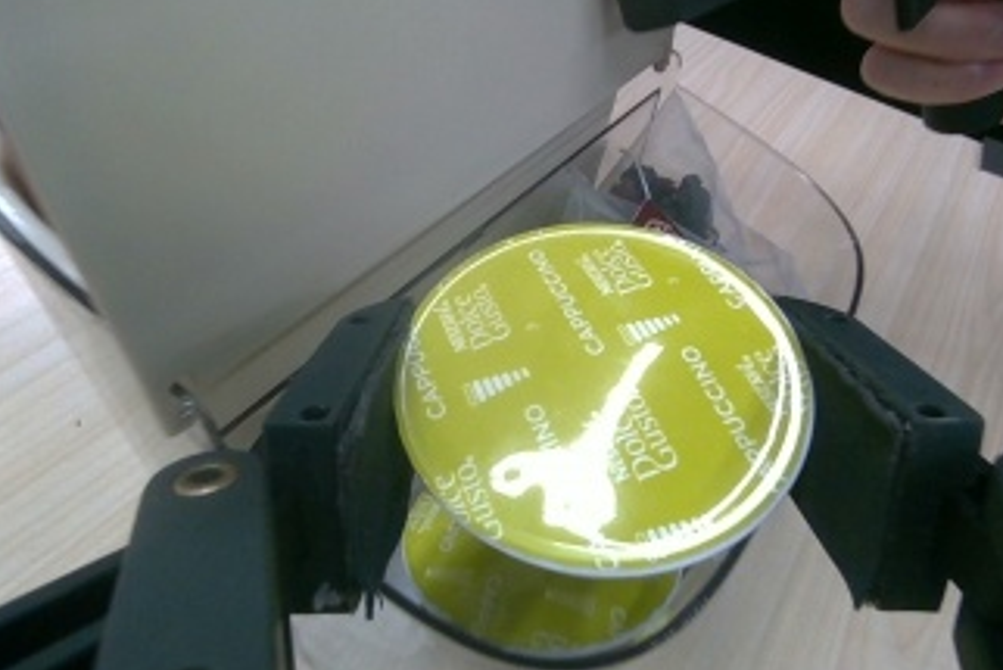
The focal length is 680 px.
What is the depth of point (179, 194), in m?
0.08
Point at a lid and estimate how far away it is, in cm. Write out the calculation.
Position in the image: (602, 391)
Edges: (397, 400), (808, 400)
Span in pixels = 808 - 397 = 411 px
Real span ≈ 4.8 cm
Depth = focal length × real span / span in pixels = 680 × 4.8 / 411 = 7.9 cm
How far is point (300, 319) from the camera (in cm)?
11.0
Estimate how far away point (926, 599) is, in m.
0.07
